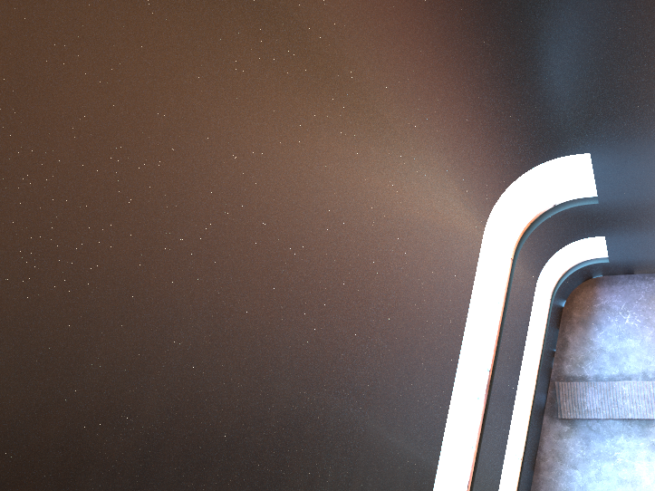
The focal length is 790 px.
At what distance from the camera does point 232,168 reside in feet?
6.23

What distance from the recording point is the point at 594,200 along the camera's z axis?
20.2 feet

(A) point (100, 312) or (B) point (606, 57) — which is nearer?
(A) point (100, 312)

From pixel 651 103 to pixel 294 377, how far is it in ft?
8.11

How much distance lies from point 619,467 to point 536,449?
38.3 inches

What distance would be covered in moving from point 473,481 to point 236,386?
14.6 feet

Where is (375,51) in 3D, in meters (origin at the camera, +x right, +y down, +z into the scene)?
(0.16, -0.64, 2.57)

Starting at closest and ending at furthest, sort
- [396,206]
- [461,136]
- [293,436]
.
[293,436]
[396,206]
[461,136]

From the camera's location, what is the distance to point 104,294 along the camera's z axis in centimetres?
154

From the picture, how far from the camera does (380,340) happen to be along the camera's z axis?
10.8ft

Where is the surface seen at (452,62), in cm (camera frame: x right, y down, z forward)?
(49, -71, 308)

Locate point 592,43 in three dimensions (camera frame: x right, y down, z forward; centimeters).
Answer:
(107, -82, 321)

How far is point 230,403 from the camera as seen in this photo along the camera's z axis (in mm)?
2138

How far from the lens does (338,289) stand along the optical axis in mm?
2736

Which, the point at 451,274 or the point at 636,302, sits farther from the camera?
the point at 636,302

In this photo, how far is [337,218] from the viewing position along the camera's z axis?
2.61 metres

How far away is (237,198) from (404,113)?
4.09 ft

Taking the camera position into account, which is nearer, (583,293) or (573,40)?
(573,40)

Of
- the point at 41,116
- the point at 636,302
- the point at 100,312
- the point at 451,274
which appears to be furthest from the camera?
the point at 636,302

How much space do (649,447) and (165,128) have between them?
9989mm

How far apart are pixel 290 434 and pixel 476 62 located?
1.63 meters

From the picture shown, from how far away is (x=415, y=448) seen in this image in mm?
4207

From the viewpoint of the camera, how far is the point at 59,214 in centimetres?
137
